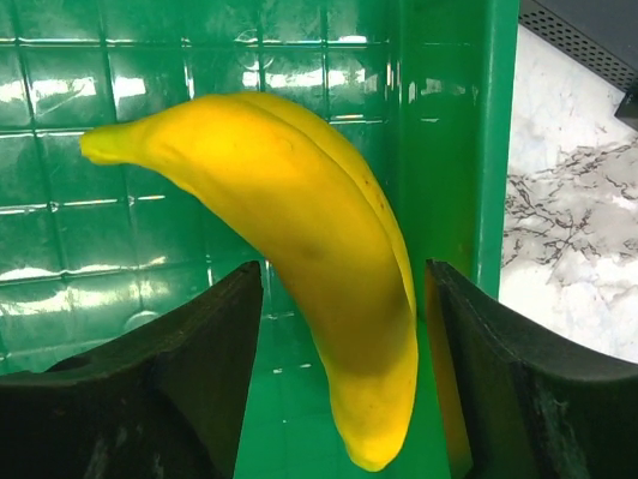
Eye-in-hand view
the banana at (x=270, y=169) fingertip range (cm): 4.4
